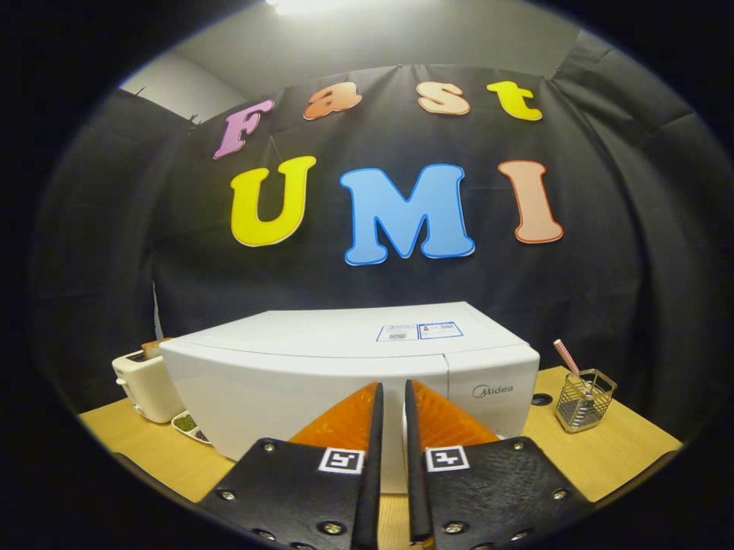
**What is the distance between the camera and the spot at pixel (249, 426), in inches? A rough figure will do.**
I'd estimate 7 in.

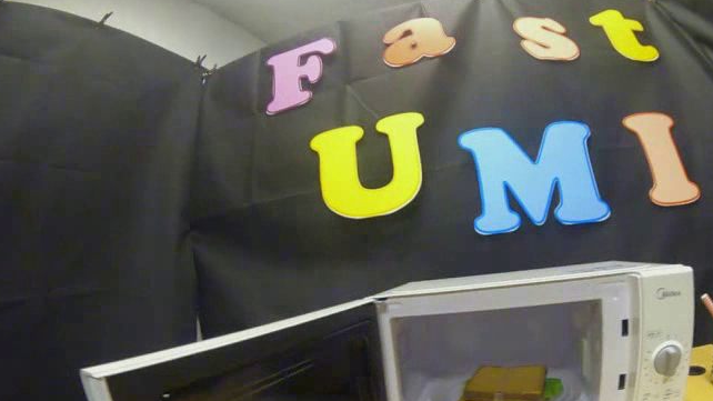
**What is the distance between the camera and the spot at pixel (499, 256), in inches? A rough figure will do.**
I'd estimate 31 in.

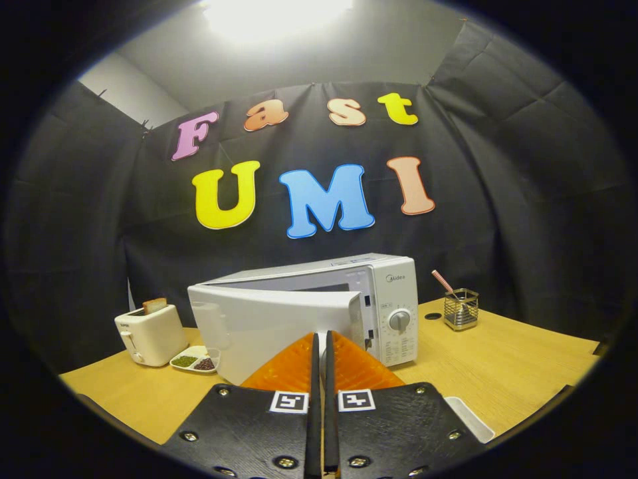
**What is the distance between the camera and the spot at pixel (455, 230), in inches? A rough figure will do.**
I'd estimate 30 in.

